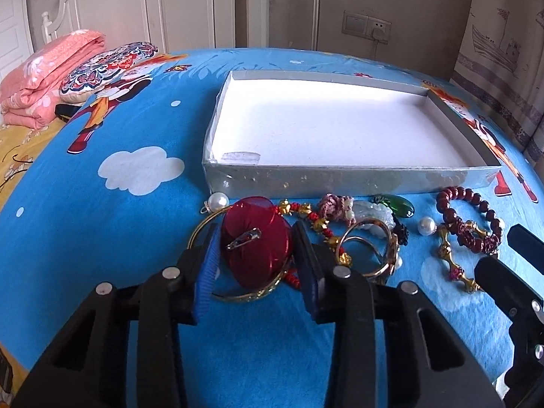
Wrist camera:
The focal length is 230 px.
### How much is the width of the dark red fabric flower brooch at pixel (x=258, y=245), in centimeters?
3.7

